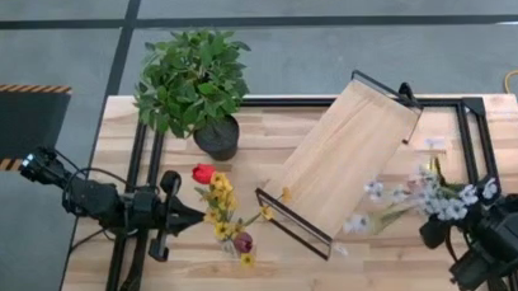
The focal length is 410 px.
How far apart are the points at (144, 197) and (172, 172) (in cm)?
9.6
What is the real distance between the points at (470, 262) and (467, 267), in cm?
1.0
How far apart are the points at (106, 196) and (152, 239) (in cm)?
12.0
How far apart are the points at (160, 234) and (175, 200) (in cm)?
7.5
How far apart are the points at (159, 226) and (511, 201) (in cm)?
75.0
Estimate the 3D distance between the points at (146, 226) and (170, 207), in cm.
6.4
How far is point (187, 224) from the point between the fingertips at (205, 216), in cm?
4.2
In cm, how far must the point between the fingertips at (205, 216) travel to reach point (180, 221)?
4.9
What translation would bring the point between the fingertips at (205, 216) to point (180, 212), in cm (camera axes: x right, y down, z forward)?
-5.2, -0.7, 0.5
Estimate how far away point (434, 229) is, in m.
0.79
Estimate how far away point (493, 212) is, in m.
0.91
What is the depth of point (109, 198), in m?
0.76
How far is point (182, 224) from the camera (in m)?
0.84
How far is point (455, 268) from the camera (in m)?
0.74
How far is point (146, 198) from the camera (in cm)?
77.9
